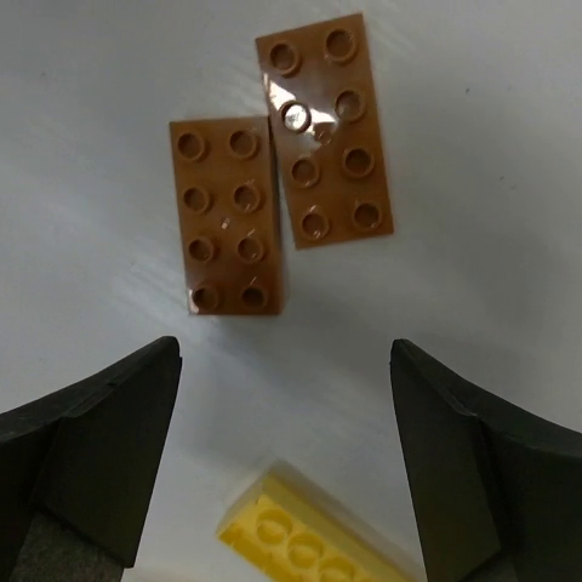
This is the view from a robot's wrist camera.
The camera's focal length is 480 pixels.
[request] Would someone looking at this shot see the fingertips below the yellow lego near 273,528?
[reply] No.
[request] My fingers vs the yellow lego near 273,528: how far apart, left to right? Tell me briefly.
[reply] Estimate: 5 millimeters to the left.
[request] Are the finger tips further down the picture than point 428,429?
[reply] No.
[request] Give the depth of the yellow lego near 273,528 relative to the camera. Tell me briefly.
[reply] About 182 millimeters from the camera.
